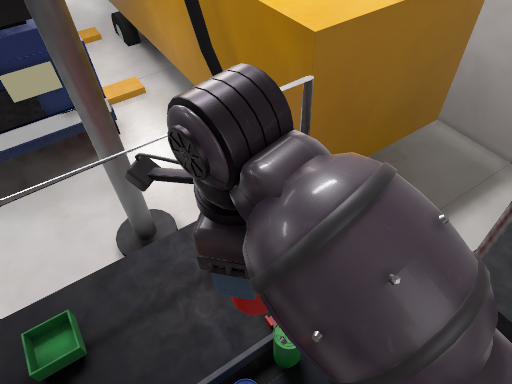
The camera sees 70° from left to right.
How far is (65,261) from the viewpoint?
2.12 m

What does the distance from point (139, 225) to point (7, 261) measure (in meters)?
0.83

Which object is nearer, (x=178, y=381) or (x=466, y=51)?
(x=178, y=381)

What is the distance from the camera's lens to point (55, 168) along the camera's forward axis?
104.75 inches

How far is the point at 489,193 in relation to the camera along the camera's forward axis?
2.34m

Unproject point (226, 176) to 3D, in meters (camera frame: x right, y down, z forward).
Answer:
(-0.019, -0.010, 0.235)

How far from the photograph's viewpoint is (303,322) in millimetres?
200

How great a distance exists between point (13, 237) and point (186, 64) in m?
1.63

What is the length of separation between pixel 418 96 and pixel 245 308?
6.607 feet

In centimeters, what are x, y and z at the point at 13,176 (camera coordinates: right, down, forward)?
(-172.5, -11.0, 262.1)

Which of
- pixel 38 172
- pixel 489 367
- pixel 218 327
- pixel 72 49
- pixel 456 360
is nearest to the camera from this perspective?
pixel 456 360

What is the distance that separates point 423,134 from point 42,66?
2581mm

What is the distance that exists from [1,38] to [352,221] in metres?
2.42

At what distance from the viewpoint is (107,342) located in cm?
81.1

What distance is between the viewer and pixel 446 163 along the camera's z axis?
2.54 meters

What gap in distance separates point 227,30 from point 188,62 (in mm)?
807

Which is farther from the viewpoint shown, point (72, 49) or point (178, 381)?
point (72, 49)

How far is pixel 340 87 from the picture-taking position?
1.64 meters

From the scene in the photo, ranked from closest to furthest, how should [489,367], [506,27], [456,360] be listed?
1. [456,360]
2. [489,367]
3. [506,27]

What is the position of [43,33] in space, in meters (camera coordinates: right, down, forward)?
(-0.724, -0.540, 1.255)

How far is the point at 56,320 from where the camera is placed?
0.81 metres

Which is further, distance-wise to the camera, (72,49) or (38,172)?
(38,172)

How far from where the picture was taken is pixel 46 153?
2777 millimetres
